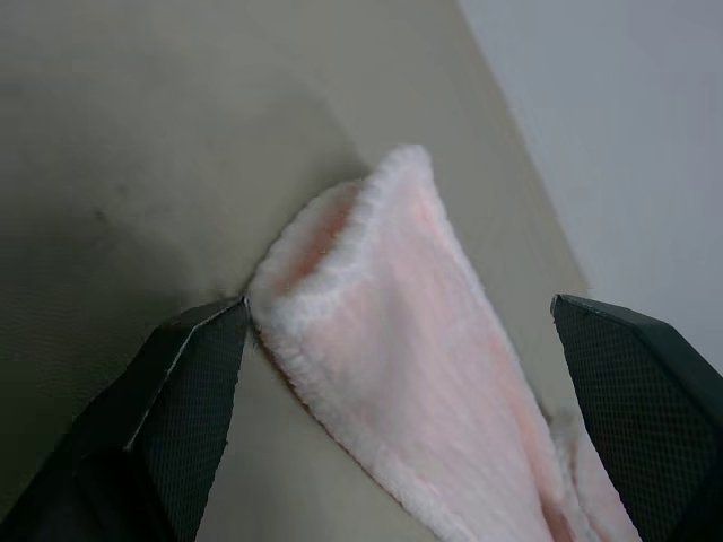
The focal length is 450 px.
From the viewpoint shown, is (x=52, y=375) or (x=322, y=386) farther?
(x=322, y=386)

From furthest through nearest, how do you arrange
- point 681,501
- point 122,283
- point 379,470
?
1. point 379,470
2. point 122,283
3. point 681,501

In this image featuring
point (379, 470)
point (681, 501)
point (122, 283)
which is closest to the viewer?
point (681, 501)

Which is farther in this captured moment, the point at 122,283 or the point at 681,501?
the point at 122,283

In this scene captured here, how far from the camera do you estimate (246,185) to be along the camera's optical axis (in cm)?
12.4

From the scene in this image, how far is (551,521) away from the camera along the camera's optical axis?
0.756 feet

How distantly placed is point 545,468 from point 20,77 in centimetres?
26.6

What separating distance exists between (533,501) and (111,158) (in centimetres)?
22.7

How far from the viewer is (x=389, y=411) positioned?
0.447ft

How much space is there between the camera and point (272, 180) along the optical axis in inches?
5.25

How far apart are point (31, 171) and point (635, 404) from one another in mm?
115

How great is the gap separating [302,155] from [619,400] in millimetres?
116

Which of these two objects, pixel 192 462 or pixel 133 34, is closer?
pixel 192 462

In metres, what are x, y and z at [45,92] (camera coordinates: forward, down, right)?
(0.089, -0.037, -0.064)

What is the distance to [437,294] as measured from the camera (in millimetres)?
192

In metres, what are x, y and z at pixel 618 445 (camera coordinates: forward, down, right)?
(0.076, 0.030, 0.044)

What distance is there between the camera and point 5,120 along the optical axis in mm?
81

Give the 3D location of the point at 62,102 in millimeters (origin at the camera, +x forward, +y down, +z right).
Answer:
(91, -36, -62)

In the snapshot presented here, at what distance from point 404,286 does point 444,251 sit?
0.052m

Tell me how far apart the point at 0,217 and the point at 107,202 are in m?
0.019

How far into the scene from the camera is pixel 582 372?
0.299ft

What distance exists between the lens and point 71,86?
9.3 cm

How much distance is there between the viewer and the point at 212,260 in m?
0.108
